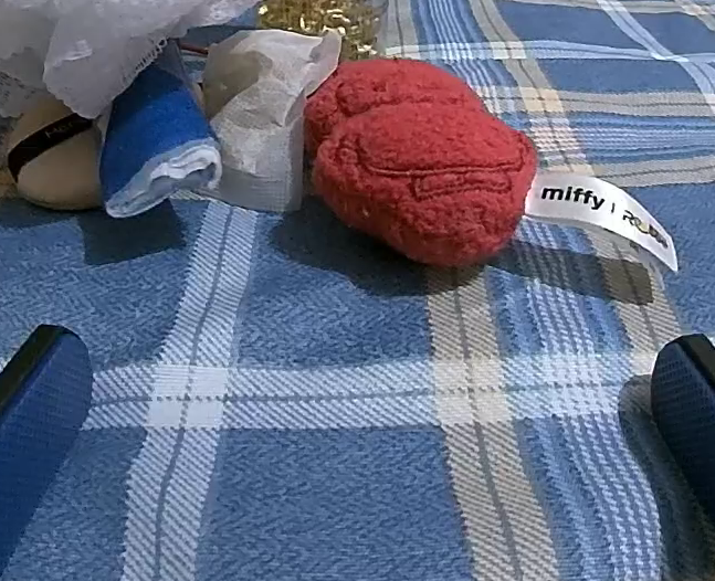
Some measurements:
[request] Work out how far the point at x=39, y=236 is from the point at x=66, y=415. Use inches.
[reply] about 2.3 inches
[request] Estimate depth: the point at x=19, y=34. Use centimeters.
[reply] about 11.3 centimeters
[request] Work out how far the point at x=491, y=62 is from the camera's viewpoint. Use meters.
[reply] about 0.217 meters
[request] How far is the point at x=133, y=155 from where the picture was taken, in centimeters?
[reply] about 12.6 centimeters
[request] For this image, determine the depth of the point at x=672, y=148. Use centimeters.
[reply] about 17.5 centimeters
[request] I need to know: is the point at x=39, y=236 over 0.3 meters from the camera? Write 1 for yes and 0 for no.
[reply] 0
